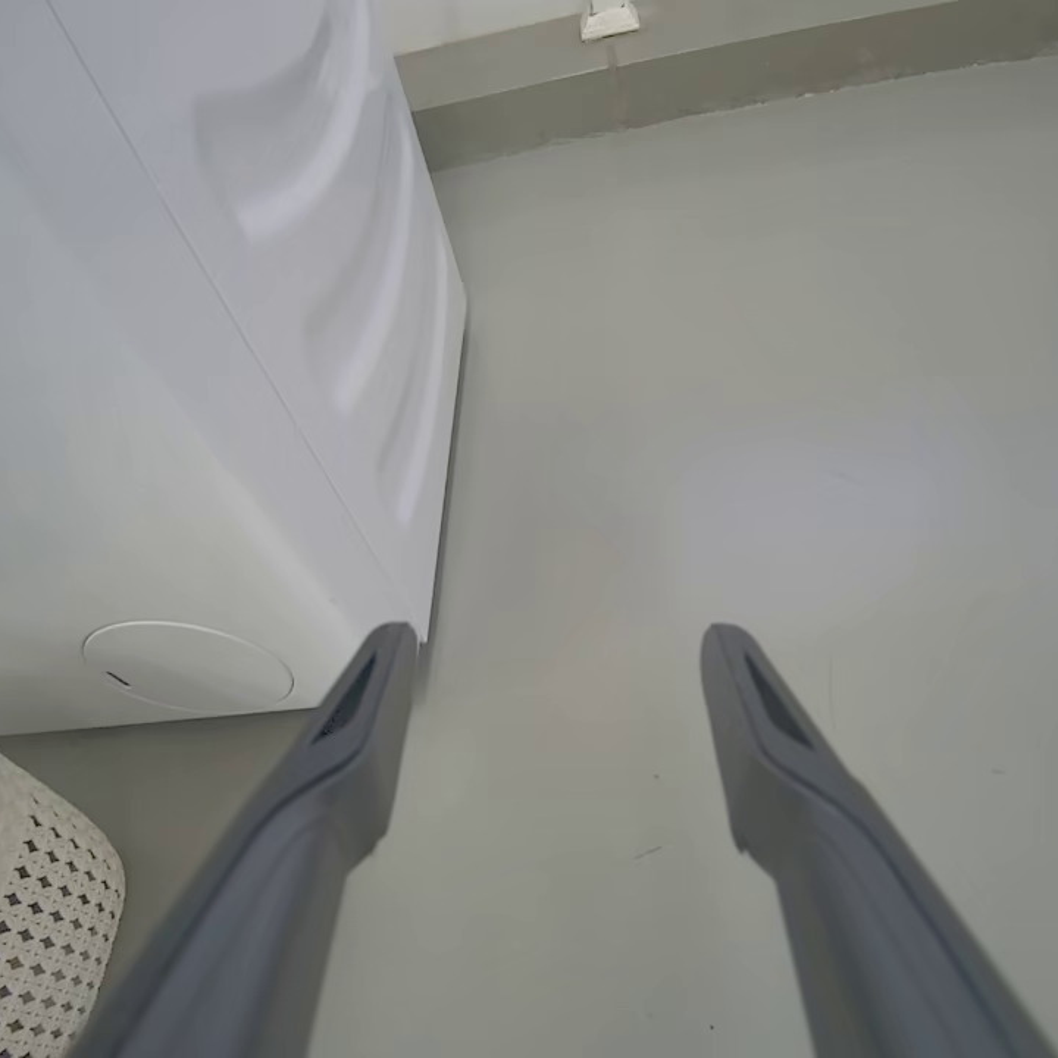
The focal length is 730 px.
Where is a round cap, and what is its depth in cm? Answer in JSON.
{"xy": [185, 664], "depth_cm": 38.0}
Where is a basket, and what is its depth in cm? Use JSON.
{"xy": [36, 898], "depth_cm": 32.5}
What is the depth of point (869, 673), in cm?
38.6
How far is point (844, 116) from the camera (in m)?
0.765
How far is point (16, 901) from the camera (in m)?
0.315
